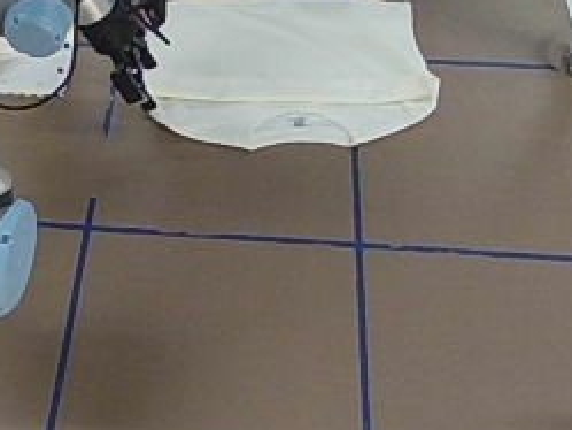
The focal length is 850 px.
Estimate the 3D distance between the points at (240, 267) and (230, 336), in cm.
11.5
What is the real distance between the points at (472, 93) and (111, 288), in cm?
69.8
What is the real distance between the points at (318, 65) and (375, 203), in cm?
30.2
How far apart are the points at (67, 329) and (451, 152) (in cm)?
66.2
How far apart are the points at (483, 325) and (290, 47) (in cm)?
59.5
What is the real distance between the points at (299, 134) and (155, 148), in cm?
23.2
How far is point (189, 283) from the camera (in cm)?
119.4
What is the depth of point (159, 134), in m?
1.358
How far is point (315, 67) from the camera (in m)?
1.443
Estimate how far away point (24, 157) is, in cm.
132.9
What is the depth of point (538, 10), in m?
1.540
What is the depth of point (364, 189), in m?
1.297
